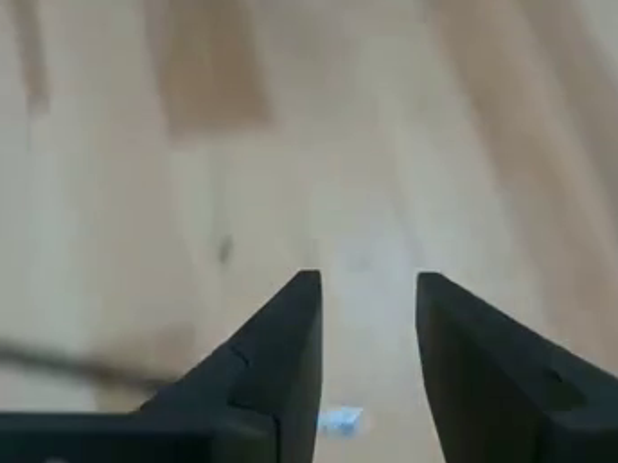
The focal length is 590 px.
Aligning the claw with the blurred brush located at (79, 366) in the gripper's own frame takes 90 mm to the left and 69 mm down.
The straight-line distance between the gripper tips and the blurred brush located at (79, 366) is 132 mm.
